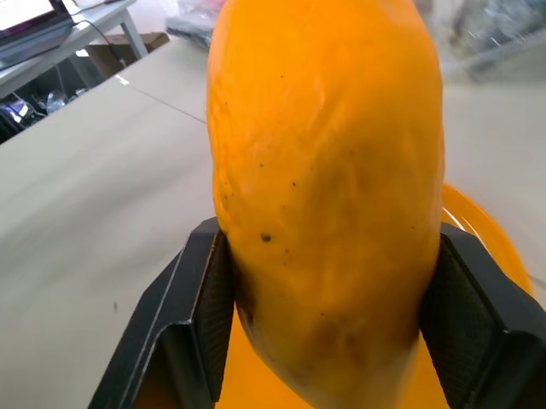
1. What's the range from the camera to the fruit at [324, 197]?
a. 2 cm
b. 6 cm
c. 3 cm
b.
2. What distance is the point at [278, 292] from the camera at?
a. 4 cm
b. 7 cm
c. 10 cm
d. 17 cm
b.
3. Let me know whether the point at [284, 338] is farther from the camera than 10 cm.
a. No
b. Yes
a.
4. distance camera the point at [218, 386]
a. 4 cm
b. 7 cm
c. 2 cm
b.
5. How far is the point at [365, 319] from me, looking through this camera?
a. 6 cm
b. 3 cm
a.
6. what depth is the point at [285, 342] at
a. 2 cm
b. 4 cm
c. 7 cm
c.
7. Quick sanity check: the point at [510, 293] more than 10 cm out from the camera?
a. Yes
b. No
b.
